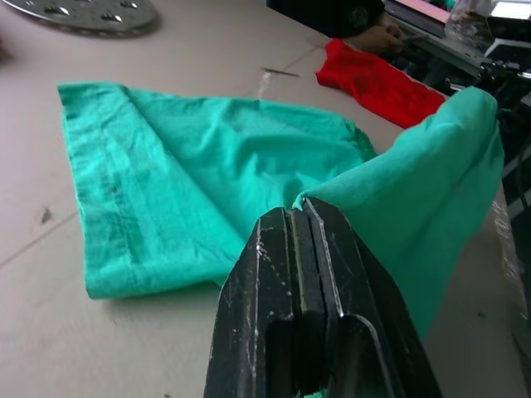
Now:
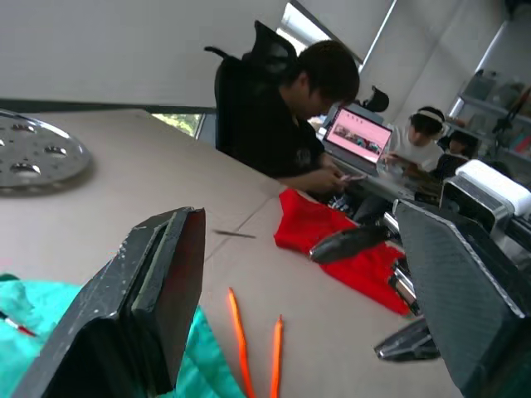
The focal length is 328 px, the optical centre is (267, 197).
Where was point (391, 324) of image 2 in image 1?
hidden
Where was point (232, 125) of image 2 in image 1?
out of view
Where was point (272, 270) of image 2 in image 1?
[312, 99]
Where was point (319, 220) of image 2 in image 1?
[362, 67]
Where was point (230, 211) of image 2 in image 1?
[278, 56]
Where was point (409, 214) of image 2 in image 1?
on the gripper
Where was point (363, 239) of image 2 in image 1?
moved
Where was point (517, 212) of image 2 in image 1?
out of view
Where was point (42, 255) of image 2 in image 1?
[137, 75]
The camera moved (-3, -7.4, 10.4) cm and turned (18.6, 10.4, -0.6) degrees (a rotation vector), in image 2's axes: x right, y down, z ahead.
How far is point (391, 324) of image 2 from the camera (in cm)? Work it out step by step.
In image 1: hidden, so can't triangulate
Depth: about 41.3 cm
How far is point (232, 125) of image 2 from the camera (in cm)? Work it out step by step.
In image 1: out of view, so can't triangulate
Depth: about 94.4 cm
